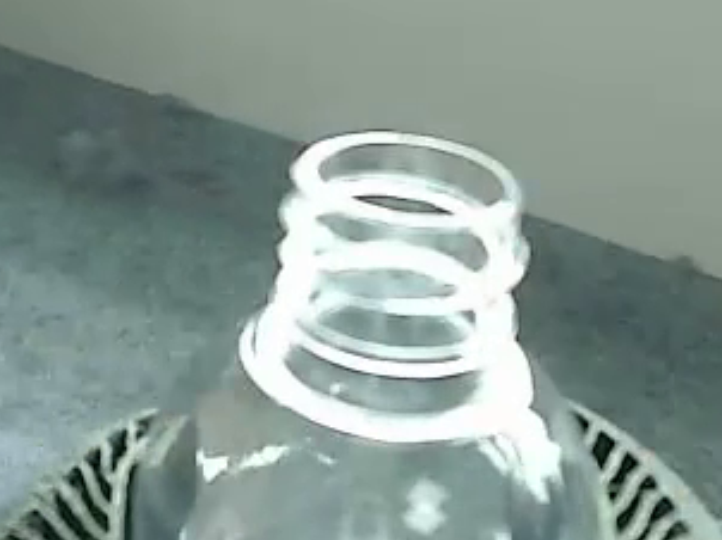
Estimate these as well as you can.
Please determine whether the spot at (448, 80) is closer to the camera than the spot at (357, 459). Answer yes or no.
no
what's the real distance the spot at (701, 63) to the spot at (589, 266)
No need to be exact.
9 centimetres
Range to the spot at (123, 175)? No need to be exact.
45 centimetres
More than 100 centimetres between the camera and the spot at (701, 63)? Answer yes or no.
no
How far away does the spot at (137, 242) sit from the point where this was shot? No need to be exact.
41 centimetres
Please report the distance between the lens and the spot at (589, 266). No need to be exact.
46 centimetres
How far is the spot at (357, 459) located from the spot at (448, 80)? No need to be exact.
39 centimetres
